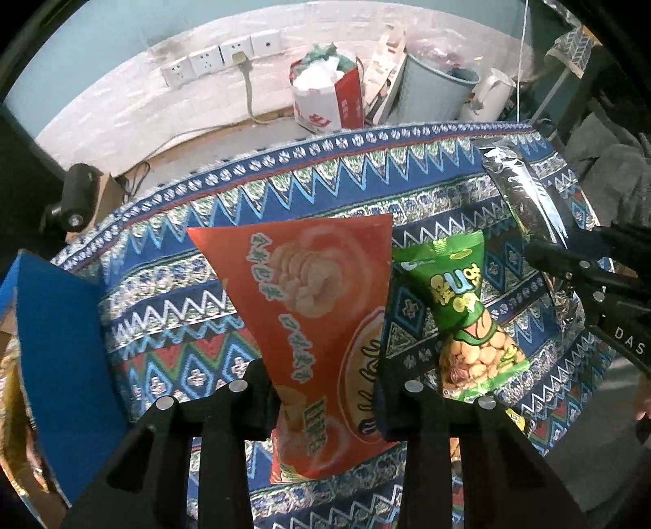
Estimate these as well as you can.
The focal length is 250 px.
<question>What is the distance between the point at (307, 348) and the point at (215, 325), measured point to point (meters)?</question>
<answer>0.12</answer>
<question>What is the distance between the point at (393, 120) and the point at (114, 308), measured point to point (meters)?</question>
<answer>0.87</answer>
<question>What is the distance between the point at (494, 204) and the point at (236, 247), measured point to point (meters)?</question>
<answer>0.27</answer>
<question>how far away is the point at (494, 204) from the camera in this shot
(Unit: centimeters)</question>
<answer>22</answer>
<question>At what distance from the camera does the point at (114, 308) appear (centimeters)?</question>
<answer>17</answer>
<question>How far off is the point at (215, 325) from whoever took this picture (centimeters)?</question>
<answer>18</answer>
